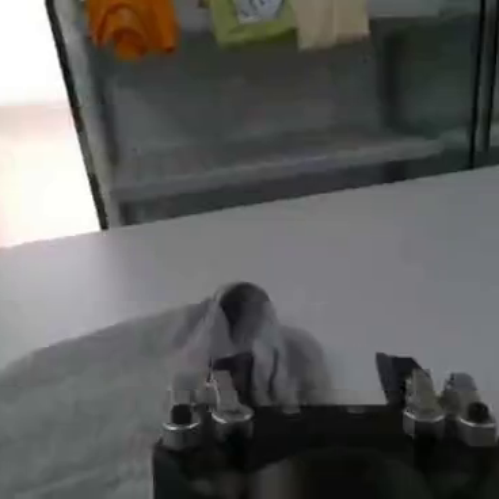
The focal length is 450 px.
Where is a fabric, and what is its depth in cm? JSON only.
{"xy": [237, 31], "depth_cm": 100.1}
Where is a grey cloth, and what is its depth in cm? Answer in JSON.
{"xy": [41, 429], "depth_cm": 24.2}
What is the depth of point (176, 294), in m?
0.388
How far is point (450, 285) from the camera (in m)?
0.363
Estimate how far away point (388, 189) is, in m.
0.635
